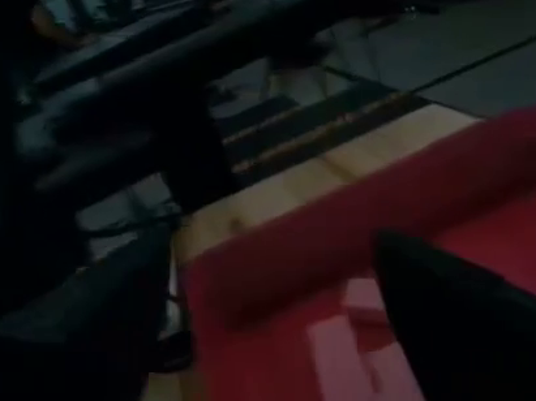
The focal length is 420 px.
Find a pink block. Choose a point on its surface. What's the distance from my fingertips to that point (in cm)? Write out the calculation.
Where the fingertips would meet: pixel (276, 242), depth ~ 10.9 cm
Pink block: pixel (343, 371), depth ~ 21.8 cm
Ahead = object depth - fingertip depth = 21.8 - 10.9 = 10.9 cm
Right of the fingertips ~ 4.5 cm
Down from the fingertips ~ 8.6 cm
Straight-line distance = sqrt(ahead**2 + right**2 + down**2) = sqrt(10.9**2 + 4.5**2 + 8.6**2) = 14.6 cm
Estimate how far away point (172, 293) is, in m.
0.312
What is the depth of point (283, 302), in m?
0.275
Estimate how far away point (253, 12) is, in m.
0.564
